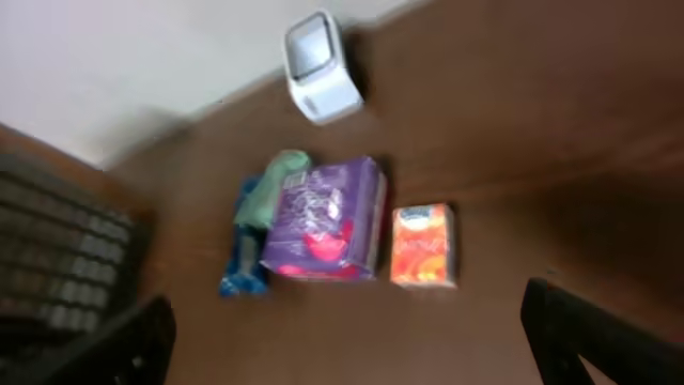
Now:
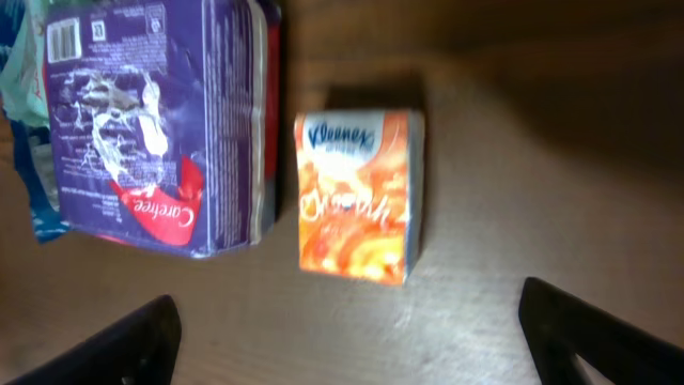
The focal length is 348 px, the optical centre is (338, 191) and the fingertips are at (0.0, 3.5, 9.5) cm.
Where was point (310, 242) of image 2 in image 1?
[397, 264]
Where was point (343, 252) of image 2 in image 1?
[415, 267]
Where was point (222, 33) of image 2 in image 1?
[369, 174]
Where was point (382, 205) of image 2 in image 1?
[433, 242]
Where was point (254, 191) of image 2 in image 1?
[371, 243]
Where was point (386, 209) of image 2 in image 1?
[436, 244]
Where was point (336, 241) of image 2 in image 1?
[411, 262]
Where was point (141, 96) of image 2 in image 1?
[329, 195]
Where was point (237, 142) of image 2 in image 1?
[368, 217]
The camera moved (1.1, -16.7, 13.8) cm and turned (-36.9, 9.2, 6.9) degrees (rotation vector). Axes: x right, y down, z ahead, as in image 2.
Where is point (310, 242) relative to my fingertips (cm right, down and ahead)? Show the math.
Same point in image 1: (397, 264)
Lens distortion: small
Corrected for the turn = (397, 264) rotated by (36.9, -9.2, -6.9) degrees = (335, 24)
Shift in y = 24 - 242 = -218 px
Pixels from centre = 24 - 191 = -167 px
Depth = (focal length * move down - pixels from centre * move ahead) / shift = (348 * (-16.7) - (-167) * 13.8) / (-218) = (-5811.6 - (-2304.6)) / (-218) = -3507 / (-218) = 16.1 cm
Right of the camera = (x - centre x) * depth / focal length = (310 - 338) * 16.1 / 348 = -1.3 cm
Down from the camera = (y - centre y) * depth / focal length = (242 - 191) * 16.1 / 348 = 2.4 cm
Offset = (right, down, depth) - fingertips = (-1.3, 2.4, 16.1) - (0.0, 3.5, 9.5) = (-1.3, -1.1, 6.6) cm
Would closing now pinch that exact spot? no
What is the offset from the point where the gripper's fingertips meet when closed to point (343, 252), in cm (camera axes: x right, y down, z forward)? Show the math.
Same point in image 1: (415, 267)
Lens distortion: small
Corrected for the turn = (415, 267) rotated by (36.9, -9.2, -6.9) degrees = (354, 25)
Shift in y = 25 - 252 = -227 px
Pixels from centre = 25 - 191 = -166 px
Depth = (focal length * move down - pixels from centre * move ahead) / shift = (348 * (-16.7) - (-166) * 13.8) / (-227) = (-5811.6 - (-2290.8)) / (-227) = -3520.8 / (-227) = 15.5 cm
Right of the camera = (x - centre x) * depth / focal length = (343 - 338) * 15.5 / 348 = 0.2 cm
Down from the camera = (y - centre y) * depth / focal length = (252 - 191) * 15.5 / 348 = 2.7 cm
Offset = (right, down, depth) - fingertips = (0.2, 2.7, 15.5) - (0.0, 3.5, 9.5) = (0.2, -0.8, 6.0) cm
Would closing now pinch that exact spot? no
